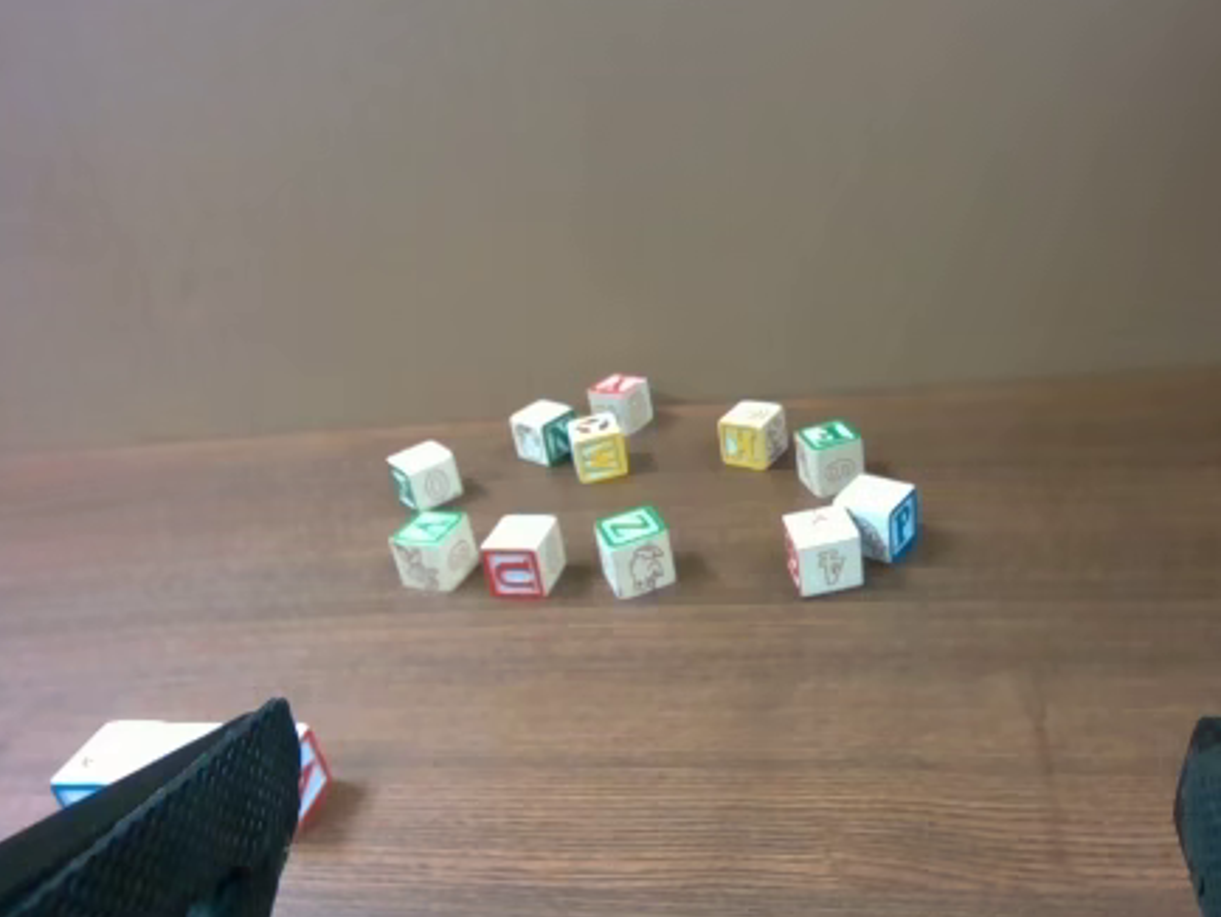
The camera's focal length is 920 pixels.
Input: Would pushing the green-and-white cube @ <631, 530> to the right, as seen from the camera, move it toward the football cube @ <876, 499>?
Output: yes
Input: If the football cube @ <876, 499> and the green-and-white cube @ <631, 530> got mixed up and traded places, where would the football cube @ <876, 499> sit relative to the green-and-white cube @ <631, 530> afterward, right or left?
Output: left
